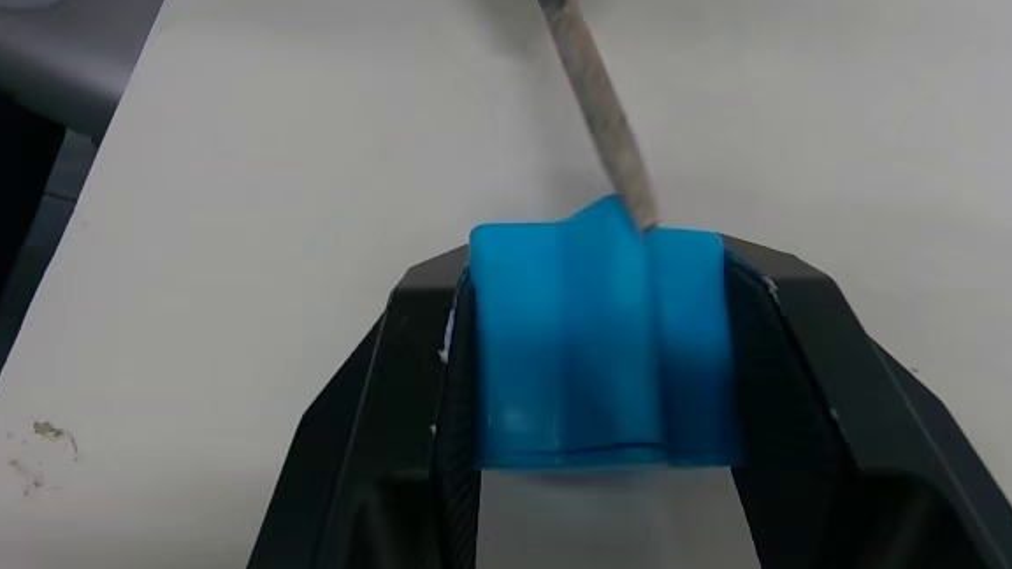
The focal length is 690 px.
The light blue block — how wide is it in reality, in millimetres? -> 29
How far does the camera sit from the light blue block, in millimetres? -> 76
